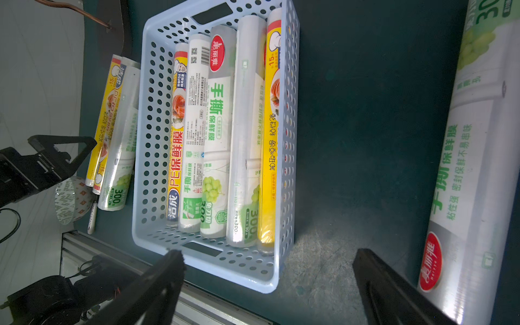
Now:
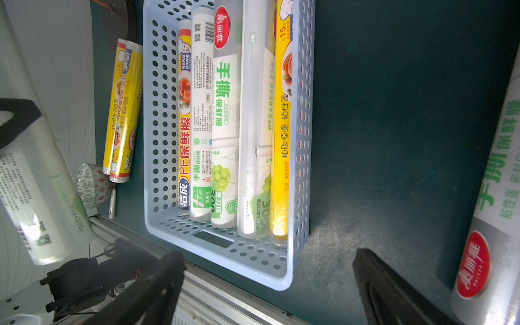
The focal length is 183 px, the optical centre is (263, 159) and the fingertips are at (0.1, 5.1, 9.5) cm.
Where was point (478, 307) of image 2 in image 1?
[435, 298]
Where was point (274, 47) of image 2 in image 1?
[264, 73]
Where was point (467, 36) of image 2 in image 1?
[418, 73]
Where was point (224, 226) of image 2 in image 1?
[213, 236]
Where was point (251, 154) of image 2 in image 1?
[241, 166]
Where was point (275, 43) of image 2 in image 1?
[265, 69]
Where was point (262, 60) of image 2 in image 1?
[253, 83]
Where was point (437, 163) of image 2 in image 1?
[400, 176]
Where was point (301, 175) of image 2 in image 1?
[287, 185]
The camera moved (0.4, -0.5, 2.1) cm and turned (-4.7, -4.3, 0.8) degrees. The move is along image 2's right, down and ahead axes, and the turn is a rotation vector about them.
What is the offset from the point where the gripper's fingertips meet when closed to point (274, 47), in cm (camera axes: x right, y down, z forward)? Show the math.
Match in image 1: (264, 73)
Lens distortion: small
Without the rotation = (264, 73) rotated by (4.7, 4.3, -0.8) degrees = (277, 53)
Shift in y = 53 - 47 = 6 px, too small to triangulate
Depth: about 22.3 cm
Right of the camera: about 1.4 cm
Down from the camera: about -12.7 cm
Offset = (right, down, depth) - fingertips = (1.4, -12.7, 22.3) - (0.1, 5.1, 9.5) = (1.3, -17.8, 12.8) cm
Would closing now pinch that exact spot? no
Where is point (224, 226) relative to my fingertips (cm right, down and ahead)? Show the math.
Match in image 1: (213, 236)
Lens distortion: small
Without the rotation = (213, 236) rotated by (4.7, 4.3, -0.8) degrees = (230, 218)
Shift in y = 218 - 226 = -8 px, too small to triangulate
Depth: about 25.8 cm
Right of the camera: about -5.5 cm
Down from the camera: about 8.8 cm
Offset = (right, down, depth) - fingertips = (-5.5, 8.8, 25.8) - (0.1, 5.1, 9.5) = (-5.6, 3.7, 16.3) cm
Would closing now pinch that exact spot? no
